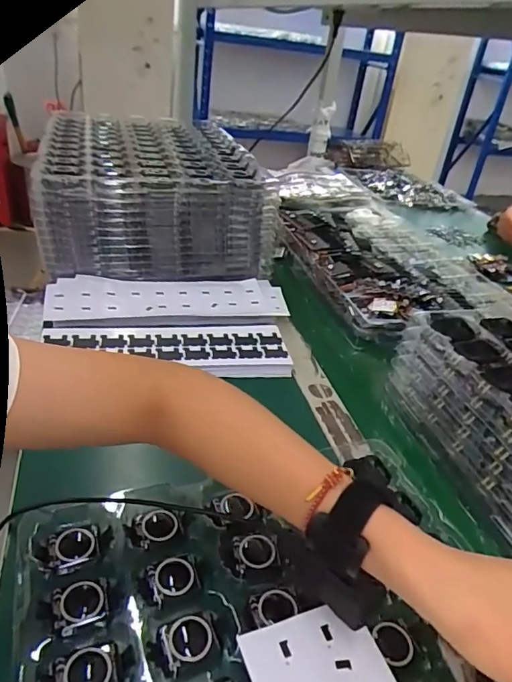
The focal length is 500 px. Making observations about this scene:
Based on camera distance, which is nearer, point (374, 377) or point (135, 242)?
point (135, 242)

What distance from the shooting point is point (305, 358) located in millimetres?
660

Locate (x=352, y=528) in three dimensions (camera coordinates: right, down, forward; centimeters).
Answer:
(5.5, 10.8, 28.8)

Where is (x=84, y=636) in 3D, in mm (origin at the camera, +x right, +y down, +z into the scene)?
(-111, 191, 324)

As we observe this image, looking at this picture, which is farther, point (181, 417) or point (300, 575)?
point (300, 575)

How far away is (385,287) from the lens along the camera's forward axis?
2.533 ft

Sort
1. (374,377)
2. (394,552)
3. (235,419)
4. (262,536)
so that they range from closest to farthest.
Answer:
(394,552)
(235,419)
(262,536)
(374,377)

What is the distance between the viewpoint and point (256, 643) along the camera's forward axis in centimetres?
32.6

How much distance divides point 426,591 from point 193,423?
0.166 m

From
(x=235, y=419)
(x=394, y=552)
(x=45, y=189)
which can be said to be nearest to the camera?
(x=394, y=552)

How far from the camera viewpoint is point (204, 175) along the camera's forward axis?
2.512 ft

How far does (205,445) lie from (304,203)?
100.4 centimetres

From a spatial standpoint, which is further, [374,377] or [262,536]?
[374,377]

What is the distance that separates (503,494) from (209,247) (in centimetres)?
49.8

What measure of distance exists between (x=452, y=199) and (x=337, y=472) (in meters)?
1.303

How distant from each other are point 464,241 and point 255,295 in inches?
25.66

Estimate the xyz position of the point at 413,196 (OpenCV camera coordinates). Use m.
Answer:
(0.439, -0.403, 1.401)

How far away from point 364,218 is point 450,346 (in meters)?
0.705

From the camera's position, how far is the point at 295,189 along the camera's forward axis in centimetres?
133.3

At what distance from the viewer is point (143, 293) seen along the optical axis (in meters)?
0.703

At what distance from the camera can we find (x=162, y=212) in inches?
27.51

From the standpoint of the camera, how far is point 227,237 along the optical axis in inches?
29.43

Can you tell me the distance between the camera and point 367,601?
38.2 cm
